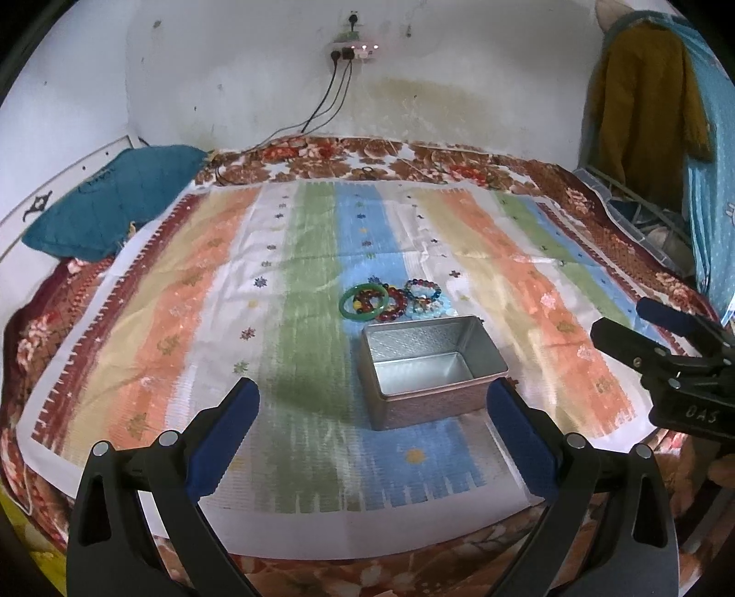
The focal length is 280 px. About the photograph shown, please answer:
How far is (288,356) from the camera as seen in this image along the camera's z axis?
1.097 ft

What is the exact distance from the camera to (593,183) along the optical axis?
95.1 centimetres

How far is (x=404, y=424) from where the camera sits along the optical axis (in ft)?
0.904

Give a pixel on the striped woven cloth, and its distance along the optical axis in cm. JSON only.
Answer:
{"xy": [294, 285], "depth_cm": 44.5}

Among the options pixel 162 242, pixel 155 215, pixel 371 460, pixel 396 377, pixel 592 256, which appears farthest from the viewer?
pixel 592 256

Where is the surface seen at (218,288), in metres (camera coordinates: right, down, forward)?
(-0.254, -0.025, 0.416)

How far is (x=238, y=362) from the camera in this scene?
0.318 metres

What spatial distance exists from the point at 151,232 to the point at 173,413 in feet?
1.795

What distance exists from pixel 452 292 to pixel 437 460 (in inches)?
11.14

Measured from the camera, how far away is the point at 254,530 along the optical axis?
0.574ft

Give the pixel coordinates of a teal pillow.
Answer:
(115, 202)

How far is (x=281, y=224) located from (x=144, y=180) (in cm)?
50.4

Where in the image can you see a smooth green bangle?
(364,301)

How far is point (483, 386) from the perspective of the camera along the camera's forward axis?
0.858 ft

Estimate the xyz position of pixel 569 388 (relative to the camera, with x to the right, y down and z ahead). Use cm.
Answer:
(28.5, 12.3, 32.1)

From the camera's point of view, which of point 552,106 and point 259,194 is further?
point 552,106

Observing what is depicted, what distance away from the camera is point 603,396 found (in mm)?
304

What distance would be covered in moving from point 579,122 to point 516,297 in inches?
49.40

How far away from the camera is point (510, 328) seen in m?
0.405

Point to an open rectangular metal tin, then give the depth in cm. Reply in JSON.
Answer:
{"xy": [432, 368], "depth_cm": 34.4}

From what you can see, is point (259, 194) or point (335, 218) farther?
point (259, 194)
